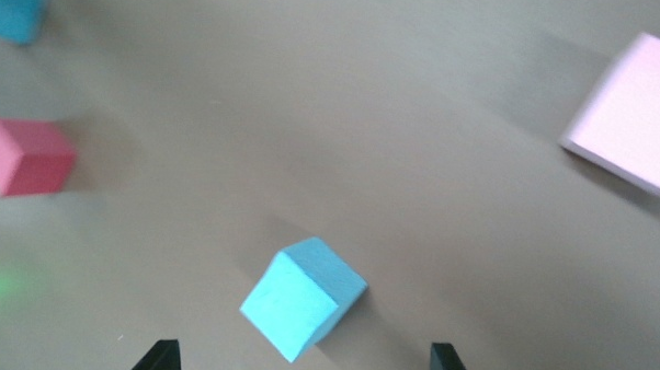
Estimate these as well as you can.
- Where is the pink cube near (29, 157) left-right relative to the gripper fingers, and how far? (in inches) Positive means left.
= 11.9
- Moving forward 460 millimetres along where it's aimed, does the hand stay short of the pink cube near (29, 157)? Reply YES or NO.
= NO
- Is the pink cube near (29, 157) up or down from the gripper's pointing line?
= up
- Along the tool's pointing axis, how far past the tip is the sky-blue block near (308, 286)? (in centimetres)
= 13.5
